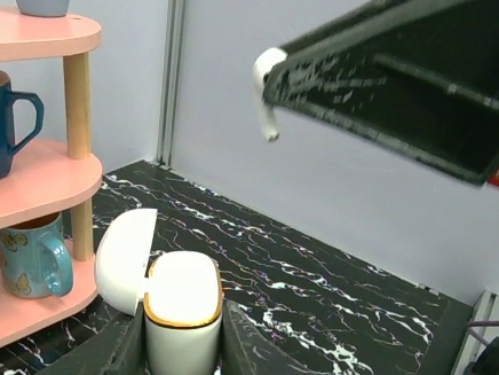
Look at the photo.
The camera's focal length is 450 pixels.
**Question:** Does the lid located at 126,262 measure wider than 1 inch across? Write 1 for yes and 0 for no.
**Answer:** 0

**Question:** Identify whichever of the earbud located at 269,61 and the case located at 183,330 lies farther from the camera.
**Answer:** The earbud.

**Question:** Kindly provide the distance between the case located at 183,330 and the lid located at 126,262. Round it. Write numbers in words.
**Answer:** One inch.

